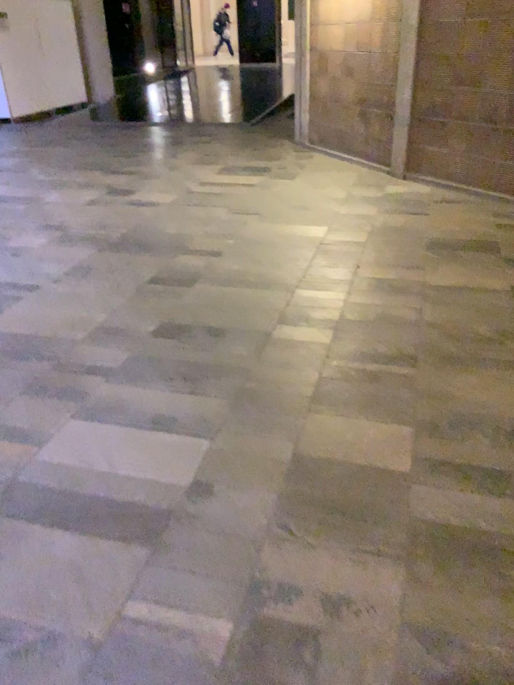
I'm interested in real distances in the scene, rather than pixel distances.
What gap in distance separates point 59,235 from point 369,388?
2.92 metres

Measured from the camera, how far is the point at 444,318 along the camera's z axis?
2.89 metres

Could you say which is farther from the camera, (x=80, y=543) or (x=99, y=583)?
(x=80, y=543)

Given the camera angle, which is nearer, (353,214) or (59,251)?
(59,251)

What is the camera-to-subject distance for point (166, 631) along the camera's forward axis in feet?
4.65

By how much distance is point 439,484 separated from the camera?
1.85 m

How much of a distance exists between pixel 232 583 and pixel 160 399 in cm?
96

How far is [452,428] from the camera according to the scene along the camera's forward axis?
2.10 meters

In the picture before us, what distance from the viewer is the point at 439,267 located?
3494 mm

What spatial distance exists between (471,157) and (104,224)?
3.03 meters

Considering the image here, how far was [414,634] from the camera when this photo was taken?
1399 mm

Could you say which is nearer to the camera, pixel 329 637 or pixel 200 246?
pixel 329 637

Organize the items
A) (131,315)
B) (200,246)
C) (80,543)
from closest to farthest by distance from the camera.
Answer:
(80,543)
(131,315)
(200,246)

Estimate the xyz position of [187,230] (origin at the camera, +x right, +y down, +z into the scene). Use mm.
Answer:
(-512, -785, 4254)

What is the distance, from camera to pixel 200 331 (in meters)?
2.84

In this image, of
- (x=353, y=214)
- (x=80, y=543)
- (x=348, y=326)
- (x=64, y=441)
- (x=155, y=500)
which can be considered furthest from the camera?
(x=353, y=214)

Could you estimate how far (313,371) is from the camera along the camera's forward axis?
2.48 meters

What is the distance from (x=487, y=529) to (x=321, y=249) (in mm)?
2433

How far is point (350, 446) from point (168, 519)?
2.25 feet

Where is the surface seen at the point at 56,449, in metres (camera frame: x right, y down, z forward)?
(-0.73, 0.42, 2.07)

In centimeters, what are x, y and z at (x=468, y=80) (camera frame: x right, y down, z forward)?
(169, -203, 453)

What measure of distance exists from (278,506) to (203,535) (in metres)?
0.25

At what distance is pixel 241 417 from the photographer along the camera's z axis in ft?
7.26
